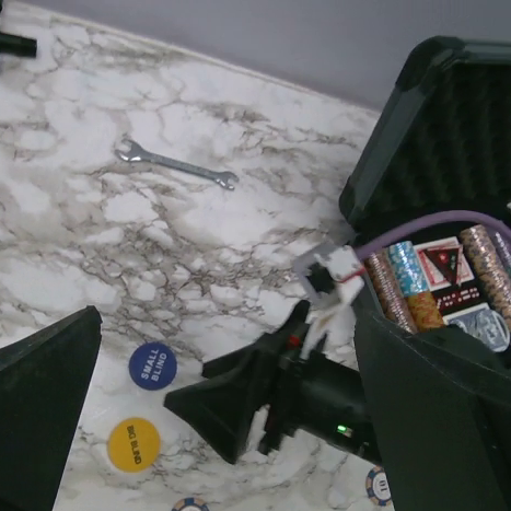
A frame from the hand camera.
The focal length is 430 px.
the wrench near (128, 150) distance (gripper tips): 41 cm.
the yellow disc near (134, 442) distance (gripper tips): 30 cm.
